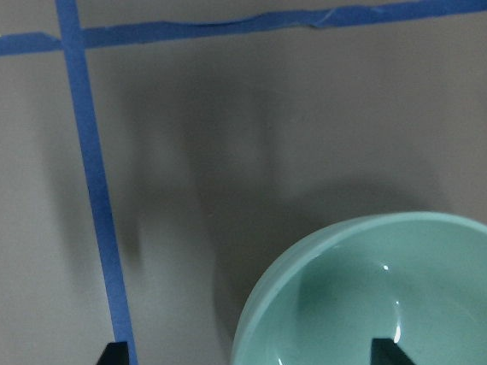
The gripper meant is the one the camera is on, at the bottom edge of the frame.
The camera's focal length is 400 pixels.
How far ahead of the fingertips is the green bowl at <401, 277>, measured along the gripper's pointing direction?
The green bowl at <401, 277> is 57 mm ahead.
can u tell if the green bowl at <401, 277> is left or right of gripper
Going by the photo, right.
